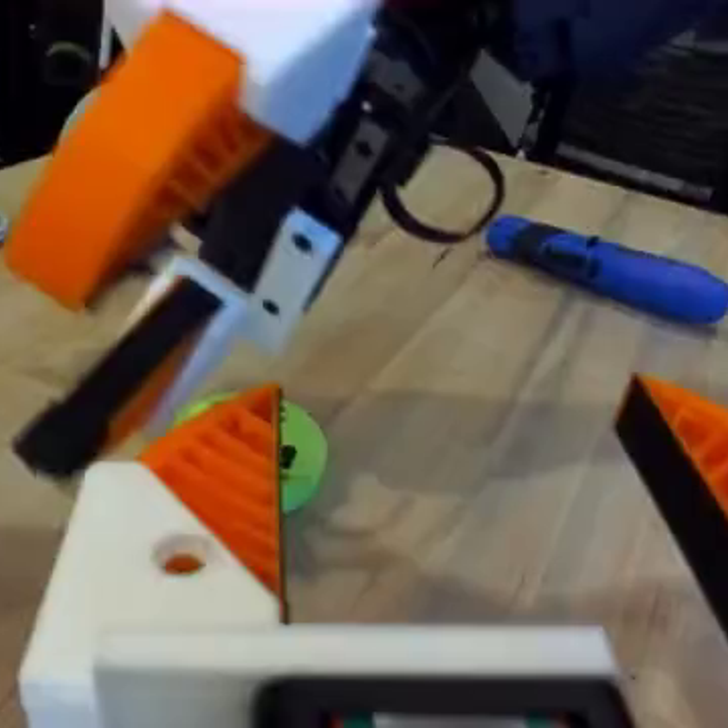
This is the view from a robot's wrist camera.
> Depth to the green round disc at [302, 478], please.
About 39.1 centimeters
